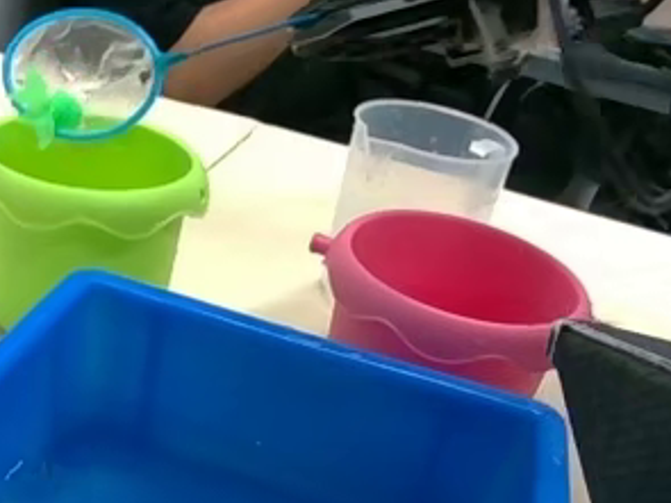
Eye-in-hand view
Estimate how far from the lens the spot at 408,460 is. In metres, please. 0.34m.
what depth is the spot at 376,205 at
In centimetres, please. 55cm.
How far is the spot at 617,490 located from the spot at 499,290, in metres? 0.38m.
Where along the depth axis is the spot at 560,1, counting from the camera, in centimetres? 41cm.
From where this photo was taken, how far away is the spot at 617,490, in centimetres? 9cm.
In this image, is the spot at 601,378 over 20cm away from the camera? Nope.
